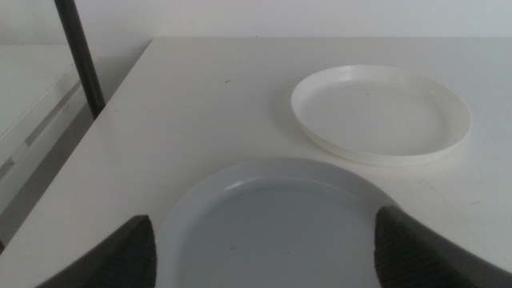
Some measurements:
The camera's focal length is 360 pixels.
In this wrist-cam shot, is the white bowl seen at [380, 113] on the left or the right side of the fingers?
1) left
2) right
2

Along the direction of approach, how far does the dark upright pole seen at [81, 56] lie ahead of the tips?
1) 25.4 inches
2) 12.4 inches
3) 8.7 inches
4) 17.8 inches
2

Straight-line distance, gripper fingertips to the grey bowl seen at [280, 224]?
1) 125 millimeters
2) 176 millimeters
2

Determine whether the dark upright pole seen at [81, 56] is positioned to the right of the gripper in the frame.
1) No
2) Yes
1

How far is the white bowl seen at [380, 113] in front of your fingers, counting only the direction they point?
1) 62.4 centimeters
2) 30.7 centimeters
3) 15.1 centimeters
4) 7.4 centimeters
2

